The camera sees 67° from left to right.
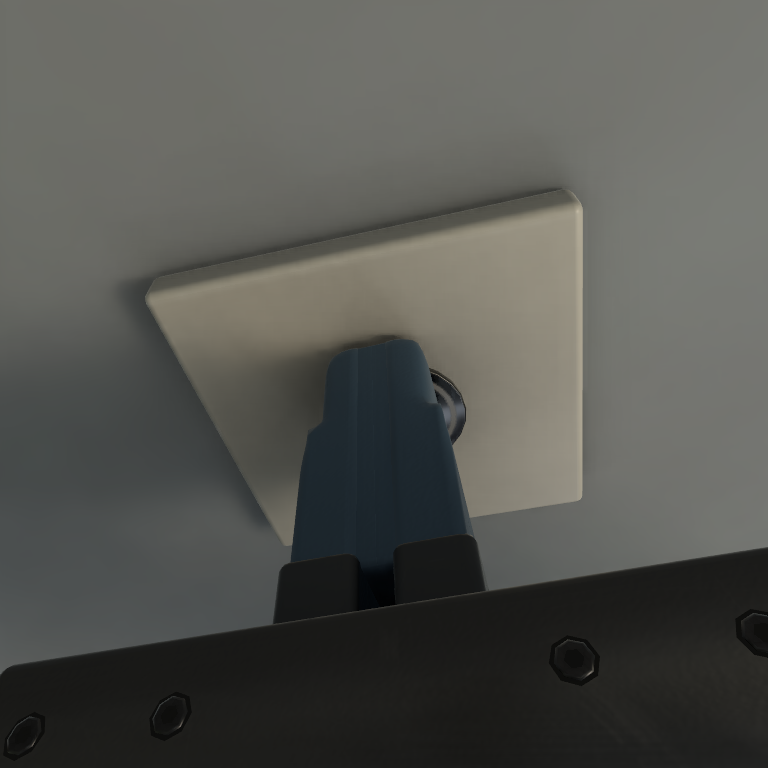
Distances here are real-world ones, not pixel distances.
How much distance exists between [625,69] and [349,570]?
9.3 centimetres

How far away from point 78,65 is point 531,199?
0.266ft

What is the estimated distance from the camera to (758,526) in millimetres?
180

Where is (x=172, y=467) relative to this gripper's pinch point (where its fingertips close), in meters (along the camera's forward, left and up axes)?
(0.025, 0.059, -0.017)

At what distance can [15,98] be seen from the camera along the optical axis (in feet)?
0.322

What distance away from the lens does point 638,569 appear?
0.063 m

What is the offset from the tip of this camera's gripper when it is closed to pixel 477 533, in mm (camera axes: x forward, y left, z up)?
(47, -27, -41)

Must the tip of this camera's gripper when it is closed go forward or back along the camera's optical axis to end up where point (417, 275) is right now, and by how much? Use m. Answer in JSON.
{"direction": "back", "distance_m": 0.020}

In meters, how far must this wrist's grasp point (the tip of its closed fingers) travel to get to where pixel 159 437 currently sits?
0.063

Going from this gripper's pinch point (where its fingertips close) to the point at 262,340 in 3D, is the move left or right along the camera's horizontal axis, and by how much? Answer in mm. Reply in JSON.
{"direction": "left", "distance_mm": 27}

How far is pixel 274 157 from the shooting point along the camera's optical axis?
0.105 meters

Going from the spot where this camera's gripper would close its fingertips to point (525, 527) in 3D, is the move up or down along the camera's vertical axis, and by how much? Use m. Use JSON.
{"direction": "down", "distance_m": 0.038}

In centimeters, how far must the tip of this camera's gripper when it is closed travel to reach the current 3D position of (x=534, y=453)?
3.9

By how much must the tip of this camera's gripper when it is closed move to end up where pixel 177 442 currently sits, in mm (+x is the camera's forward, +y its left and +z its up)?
(19, 56, -10)

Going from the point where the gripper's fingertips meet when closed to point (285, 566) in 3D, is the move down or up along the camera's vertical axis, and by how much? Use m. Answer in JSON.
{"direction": "down", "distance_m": 0.020}

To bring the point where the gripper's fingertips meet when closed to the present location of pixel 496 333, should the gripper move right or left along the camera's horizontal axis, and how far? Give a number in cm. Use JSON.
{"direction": "right", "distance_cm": 2.2}

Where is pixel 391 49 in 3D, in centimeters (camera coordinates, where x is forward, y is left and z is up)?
(9.5, -0.1, 5.5)

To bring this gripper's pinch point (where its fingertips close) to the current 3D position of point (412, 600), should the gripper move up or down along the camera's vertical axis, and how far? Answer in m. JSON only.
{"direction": "down", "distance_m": 0.021}

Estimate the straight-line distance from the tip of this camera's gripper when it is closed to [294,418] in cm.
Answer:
2.3
